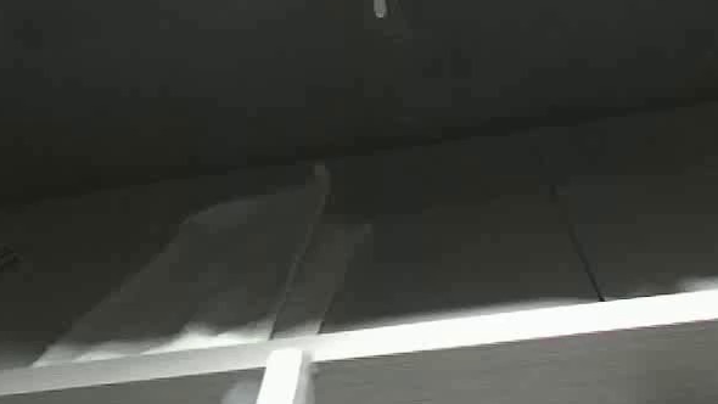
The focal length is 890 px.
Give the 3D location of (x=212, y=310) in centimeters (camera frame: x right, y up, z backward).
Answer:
(-10.4, -7.8, -63.2)

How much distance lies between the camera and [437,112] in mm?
1164

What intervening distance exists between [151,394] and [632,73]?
2.735 ft

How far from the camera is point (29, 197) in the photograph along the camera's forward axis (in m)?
1.251

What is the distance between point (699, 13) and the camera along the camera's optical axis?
1096 millimetres

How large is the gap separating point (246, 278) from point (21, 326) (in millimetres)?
181

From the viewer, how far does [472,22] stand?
44.38 inches

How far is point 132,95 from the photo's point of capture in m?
1.200

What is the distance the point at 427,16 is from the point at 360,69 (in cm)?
10.7

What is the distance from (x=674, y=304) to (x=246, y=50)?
2.699 feet

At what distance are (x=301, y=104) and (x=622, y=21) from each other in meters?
0.414

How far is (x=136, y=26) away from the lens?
117.3 centimetres

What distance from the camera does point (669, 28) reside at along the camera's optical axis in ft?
3.622

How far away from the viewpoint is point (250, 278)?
702 mm

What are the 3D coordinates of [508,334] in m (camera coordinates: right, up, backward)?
(0.076, -0.067, -0.446)

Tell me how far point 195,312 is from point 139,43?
2.091 ft

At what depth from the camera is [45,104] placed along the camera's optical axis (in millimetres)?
1216

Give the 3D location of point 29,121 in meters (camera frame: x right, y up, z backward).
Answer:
(-0.439, 0.106, -1.224)
